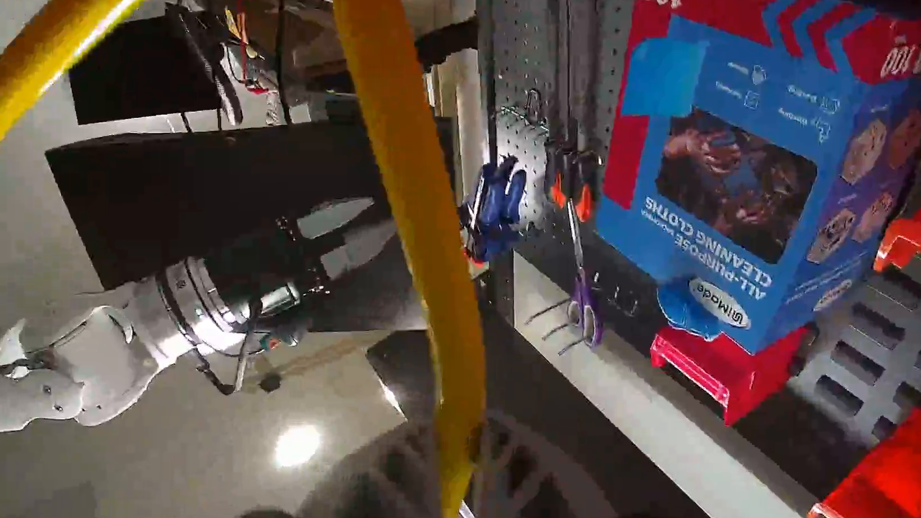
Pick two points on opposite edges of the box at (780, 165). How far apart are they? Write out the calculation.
Real span ≈ 20.9 cm
Edges: (612, 136), (902, 187)
Apparent span = √((902 - 612)² + (187 - 136)²) = 294 px
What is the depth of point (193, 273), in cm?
46.5
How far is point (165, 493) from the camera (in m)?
2.33
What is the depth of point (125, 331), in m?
0.45
